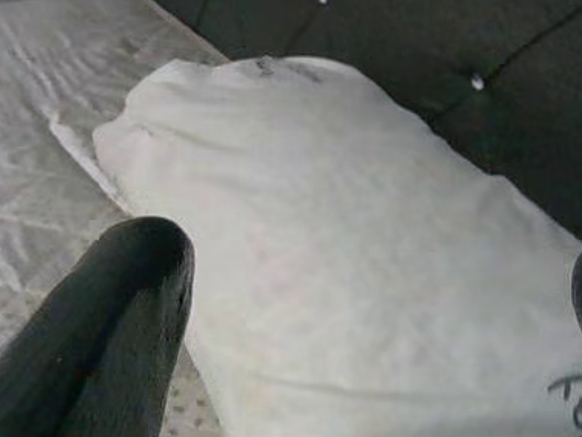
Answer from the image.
Prompt: Say the depth of pixel (347, 0). I need it in m. Number only.
Response: 0.787

Prompt: Pixel (469, 97) and pixel (507, 330): which of them is farther from the lens?
Response: pixel (469, 97)

Prompt: What's the length of the vector from pixel (419, 11) to pixel (469, 97) in m? Number only.
Response: 0.115

Prompt: Say how far pixel (347, 0) is from pixel (507, 330). I need it in m. Number only.
Response: 0.540

Prompt: Which is closer: pixel (151, 29), pixel (42, 219)?
Response: pixel (42, 219)

Prompt: How far back from the lens is pixel (103, 243) in m? Number only.
Response: 0.094

Prompt: I need the actual distance from pixel (103, 243) to pixel (151, 29), not the on-screen one. I need it in m. Number only.
Response: 1.180

